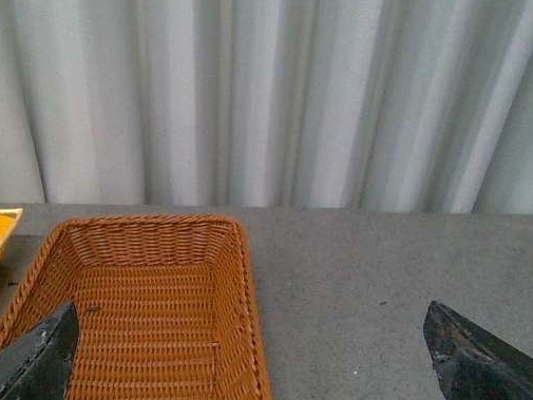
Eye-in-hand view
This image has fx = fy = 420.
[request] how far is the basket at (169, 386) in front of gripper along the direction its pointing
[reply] 18.2 cm forward.
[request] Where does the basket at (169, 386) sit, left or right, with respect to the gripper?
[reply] Left, I think.
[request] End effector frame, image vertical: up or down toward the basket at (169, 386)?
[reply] Head down to aim at the basket at (169, 386).
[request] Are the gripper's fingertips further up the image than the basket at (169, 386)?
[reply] Yes.
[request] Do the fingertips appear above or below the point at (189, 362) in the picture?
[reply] In the picture, the fingertips are above the point at (189, 362).
